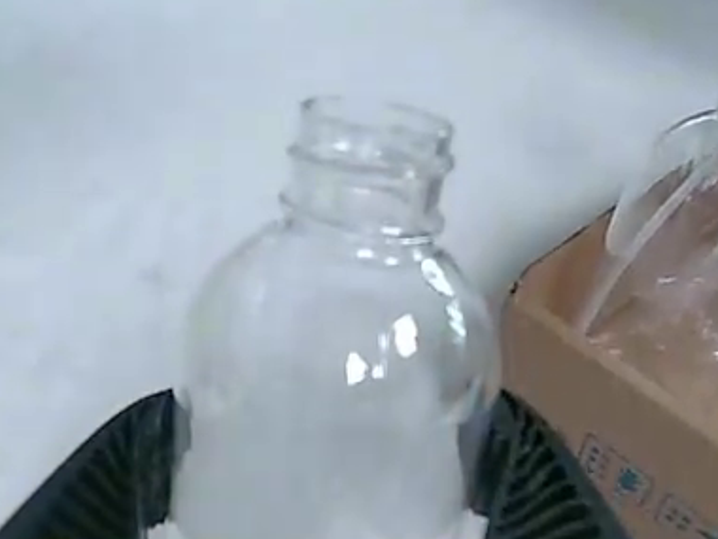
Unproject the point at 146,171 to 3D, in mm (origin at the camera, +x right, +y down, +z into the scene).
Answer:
(-88, -40, 352)

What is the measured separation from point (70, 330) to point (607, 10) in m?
0.360

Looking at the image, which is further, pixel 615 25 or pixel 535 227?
pixel 615 25

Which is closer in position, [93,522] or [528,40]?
[93,522]

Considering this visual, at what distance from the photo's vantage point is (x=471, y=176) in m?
0.369

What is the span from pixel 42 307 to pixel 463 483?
0.202m

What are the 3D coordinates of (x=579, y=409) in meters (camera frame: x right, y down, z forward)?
(0.056, 0.036, 0.218)

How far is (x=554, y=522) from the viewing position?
0.103 m

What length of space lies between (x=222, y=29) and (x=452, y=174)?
6.30 inches

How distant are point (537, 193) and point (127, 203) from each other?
0.169 m

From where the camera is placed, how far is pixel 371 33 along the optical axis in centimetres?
45.9

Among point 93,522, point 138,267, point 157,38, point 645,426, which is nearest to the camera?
point 93,522

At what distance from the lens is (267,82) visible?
16.28 inches

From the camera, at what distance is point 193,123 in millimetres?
381

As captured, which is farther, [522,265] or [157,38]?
[157,38]

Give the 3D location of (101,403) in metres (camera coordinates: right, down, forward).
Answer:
(-0.079, 0.041, 0.258)

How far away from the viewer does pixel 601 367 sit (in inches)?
8.07

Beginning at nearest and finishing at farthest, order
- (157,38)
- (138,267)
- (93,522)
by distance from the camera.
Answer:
(93,522), (138,267), (157,38)

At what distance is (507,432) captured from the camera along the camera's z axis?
4.87 inches

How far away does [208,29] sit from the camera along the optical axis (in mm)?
447

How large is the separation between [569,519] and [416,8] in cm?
42.0

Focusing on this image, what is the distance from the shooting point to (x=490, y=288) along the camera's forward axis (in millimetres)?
315

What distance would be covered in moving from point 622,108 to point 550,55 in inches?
2.19
